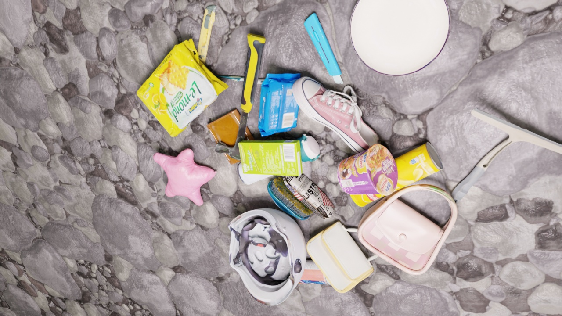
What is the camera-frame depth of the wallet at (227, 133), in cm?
107.7
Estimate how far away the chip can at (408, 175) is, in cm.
94.0
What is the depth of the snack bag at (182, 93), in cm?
103.7
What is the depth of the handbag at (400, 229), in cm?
96.8
